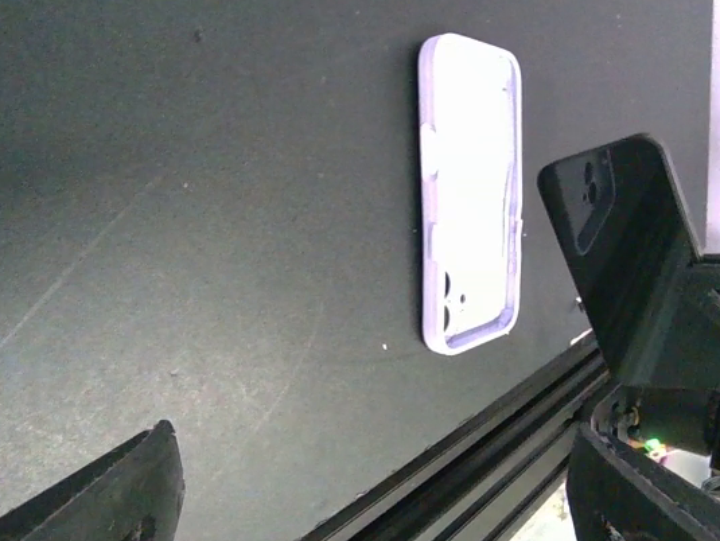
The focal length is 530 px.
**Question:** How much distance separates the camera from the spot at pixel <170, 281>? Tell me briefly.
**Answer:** The spot at pixel <170, 281> is at a depth of 17.1 centimeters.

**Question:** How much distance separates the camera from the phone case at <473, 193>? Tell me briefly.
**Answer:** The phone case at <473, 193> is at a depth of 27.4 centimeters.

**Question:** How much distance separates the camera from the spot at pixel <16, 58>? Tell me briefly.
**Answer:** The spot at pixel <16, 58> is at a depth of 13.9 centimeters.

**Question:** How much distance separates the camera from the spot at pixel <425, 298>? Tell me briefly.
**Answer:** The spot at pixel <425, 298> is at a depth of 25.4 centimeters.

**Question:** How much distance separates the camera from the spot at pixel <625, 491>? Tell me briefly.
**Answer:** The spot at pixel <625, 491> is at a depth of 7.3 centimeters.

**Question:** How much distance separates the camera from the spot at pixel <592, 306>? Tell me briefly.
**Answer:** The spot at pixel <592, 306> is at a depth of 30.9 centimeters.

